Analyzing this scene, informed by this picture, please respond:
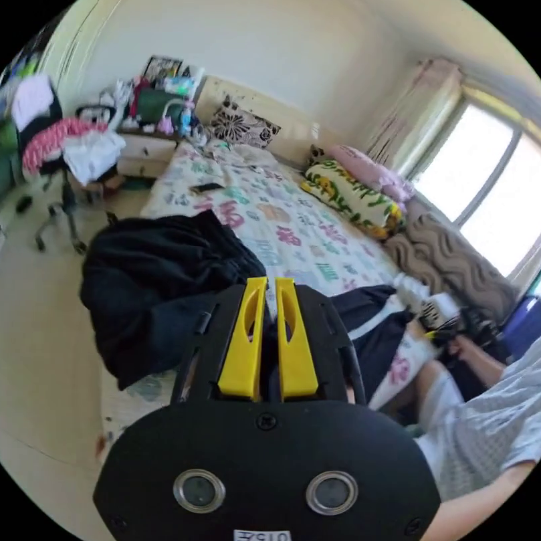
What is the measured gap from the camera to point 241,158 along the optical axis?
158.6 centimetres

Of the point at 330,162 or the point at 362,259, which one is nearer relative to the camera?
the point at 362,259

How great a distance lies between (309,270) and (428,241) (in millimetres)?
1389

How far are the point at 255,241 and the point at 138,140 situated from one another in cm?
172.9

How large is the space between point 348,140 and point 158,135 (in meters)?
2.574

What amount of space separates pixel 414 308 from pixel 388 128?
2.415 metres

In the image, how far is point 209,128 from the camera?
5.187 feet

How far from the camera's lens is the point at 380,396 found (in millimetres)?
479

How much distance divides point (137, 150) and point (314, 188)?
1.830 meters

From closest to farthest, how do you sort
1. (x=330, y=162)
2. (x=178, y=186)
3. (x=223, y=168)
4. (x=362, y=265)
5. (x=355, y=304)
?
(x=355, y=304), (x=178, y=186), (x=362, y=265), (x=223, y=168), (x=330, y=162)

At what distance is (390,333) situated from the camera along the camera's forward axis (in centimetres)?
71.3

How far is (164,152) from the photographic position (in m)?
1.457

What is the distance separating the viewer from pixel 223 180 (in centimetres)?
114.5

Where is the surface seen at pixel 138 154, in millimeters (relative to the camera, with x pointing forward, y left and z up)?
(1390, 1323, 1162)

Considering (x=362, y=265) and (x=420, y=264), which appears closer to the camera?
(x=362, y=265)

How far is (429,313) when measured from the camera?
906 millimetres

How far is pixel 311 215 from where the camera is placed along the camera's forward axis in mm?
1294

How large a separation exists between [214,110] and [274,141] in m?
0.872

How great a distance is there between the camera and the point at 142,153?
140.3 centimetres

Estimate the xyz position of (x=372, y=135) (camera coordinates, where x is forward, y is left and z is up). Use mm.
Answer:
(2091, -1477, 1982)

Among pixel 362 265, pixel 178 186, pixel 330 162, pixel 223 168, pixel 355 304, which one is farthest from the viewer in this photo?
pixel 330 162

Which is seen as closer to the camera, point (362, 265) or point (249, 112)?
point (362, 265)

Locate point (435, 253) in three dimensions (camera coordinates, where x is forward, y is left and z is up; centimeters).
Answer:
(126.7, -144.0, 15.2)
